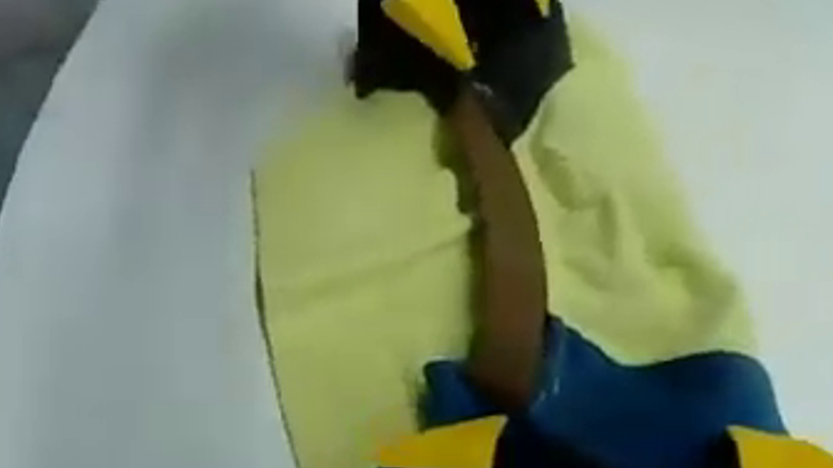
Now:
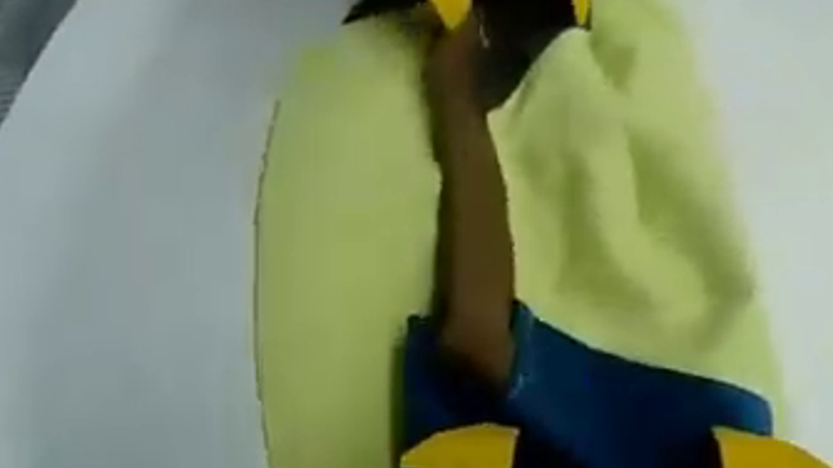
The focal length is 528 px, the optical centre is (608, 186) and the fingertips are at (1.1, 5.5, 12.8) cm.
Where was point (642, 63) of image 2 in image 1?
[580, 83]
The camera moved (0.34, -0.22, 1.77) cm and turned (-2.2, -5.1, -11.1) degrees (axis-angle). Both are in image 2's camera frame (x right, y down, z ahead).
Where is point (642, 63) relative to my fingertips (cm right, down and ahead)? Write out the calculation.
Match in image 1: (580, 83)
Lens distortion: small
Corrected for the turn = (580, 83) rotated by (2.2, 5.1, 11.1) degrees = (649, 63)
Shift in x = 649 - 642 = 7 px, too small to triangulate
Depth ≈ 23.9 cm
Right of the camera = (x - centre x) * depth / focal length = (642 - 608) * 23.9 / 528 = 1.5 cm
Down from the camera = (y - centre y) * depth / focal length = (63 - 186) * 23.9 / 528 = -5.6 cm
Offset = (right, down, depth) - fingertips = (1.5, -5.6, 23.9) - (1.1, 5.5, 12.8) = (0.4, -11.1, 11.1) cm
Would the fingertips close on that exact spot? no
